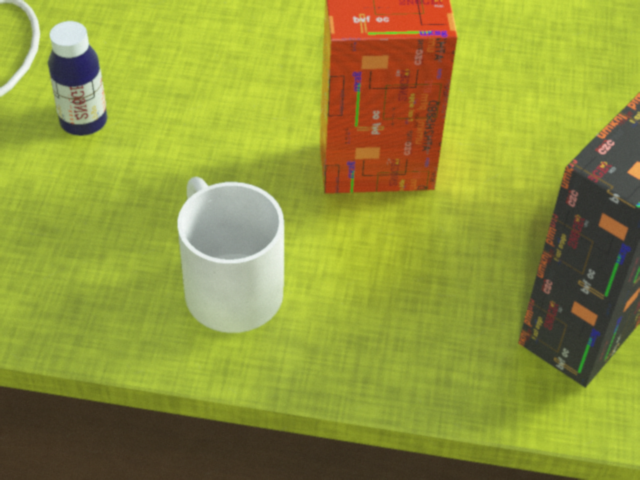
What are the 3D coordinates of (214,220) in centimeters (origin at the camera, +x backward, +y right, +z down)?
(-95.2, -8.3, -1.5)

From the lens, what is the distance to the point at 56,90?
1040 millimetres

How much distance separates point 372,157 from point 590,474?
308mm

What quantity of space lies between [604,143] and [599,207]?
1.75 inches

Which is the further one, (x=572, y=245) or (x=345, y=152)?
(x=345, y=152)

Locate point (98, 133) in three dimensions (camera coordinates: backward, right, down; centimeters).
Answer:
(-107.7, -19.6, -9.4)

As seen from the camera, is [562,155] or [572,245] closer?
[572,245]

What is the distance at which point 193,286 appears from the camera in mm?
920

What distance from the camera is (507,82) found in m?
1.132

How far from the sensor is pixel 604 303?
33.28 inches

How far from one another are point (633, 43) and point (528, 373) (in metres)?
0.405

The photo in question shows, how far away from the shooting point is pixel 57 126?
3.546 ft

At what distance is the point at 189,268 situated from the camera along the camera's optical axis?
906 mm

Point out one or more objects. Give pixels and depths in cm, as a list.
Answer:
- mug (231,236): 97.2 cm
- bottle (76,80): 102.3 cm

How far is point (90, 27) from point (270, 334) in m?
0.397

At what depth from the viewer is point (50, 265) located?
3.224ft

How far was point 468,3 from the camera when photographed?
1202 millimetres

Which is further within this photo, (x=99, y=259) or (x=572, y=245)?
(x=99, y=259)
